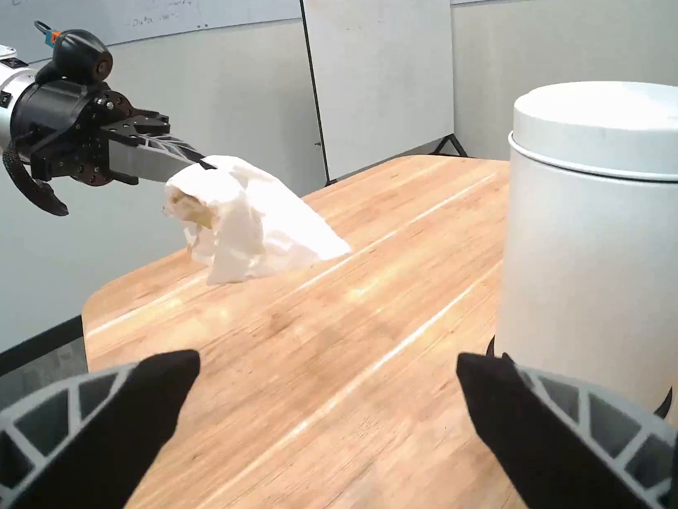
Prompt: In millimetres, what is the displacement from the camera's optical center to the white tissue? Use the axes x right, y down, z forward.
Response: [-54, -15, 284]

